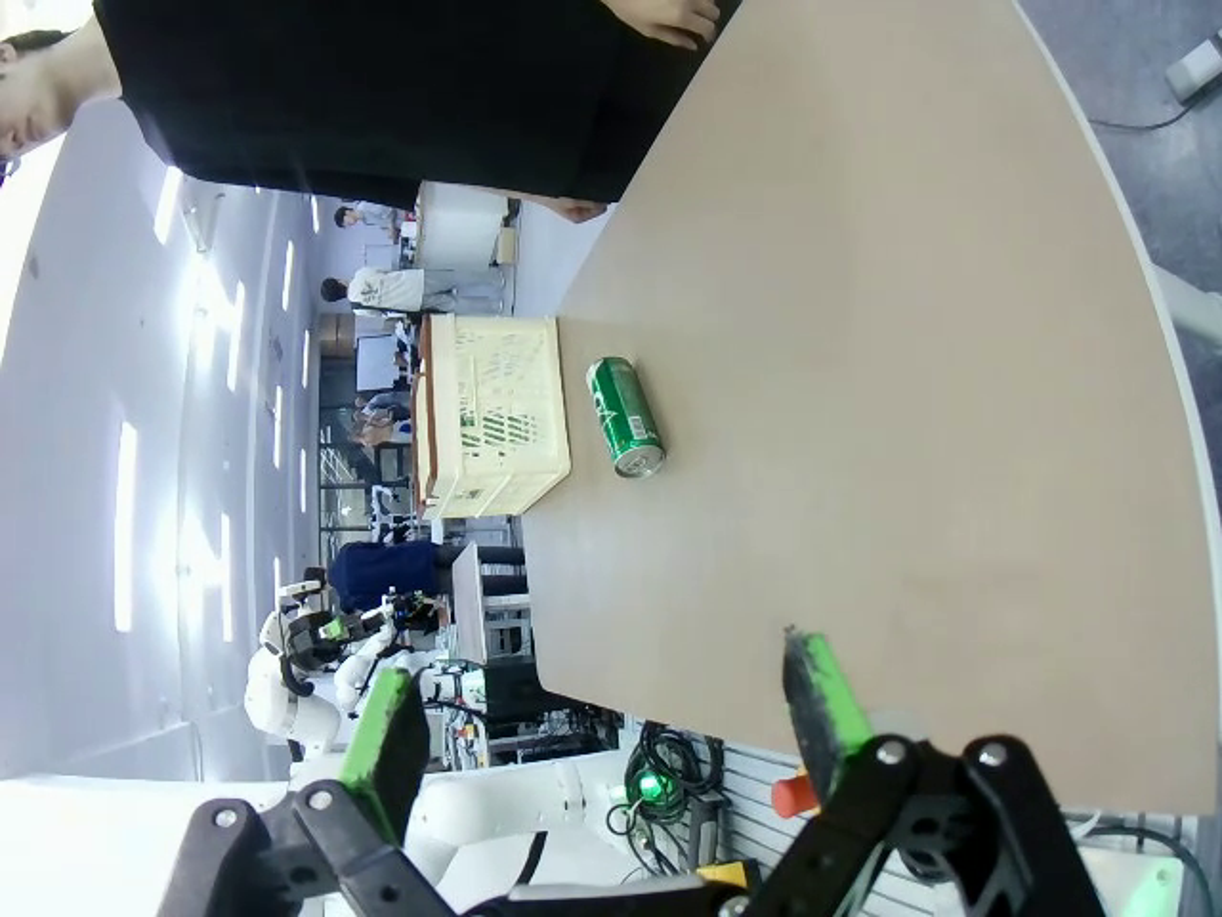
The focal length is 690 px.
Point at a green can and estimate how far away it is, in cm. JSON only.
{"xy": [625, 413], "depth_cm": 67.0}
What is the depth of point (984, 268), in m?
0.317
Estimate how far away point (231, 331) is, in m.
4.934
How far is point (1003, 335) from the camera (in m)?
0.309
